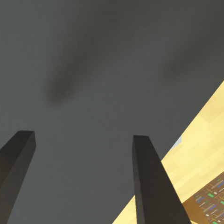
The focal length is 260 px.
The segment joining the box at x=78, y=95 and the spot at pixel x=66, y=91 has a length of 0.6 centimetres.
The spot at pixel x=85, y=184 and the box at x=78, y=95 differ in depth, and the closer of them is the box at x=78, y=95.
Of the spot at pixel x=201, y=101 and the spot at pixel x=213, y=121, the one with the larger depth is the spot at pixel x=213, y=121.
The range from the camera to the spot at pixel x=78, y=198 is 16.0 centimetres.
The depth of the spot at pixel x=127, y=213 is 32.3 centimetres.
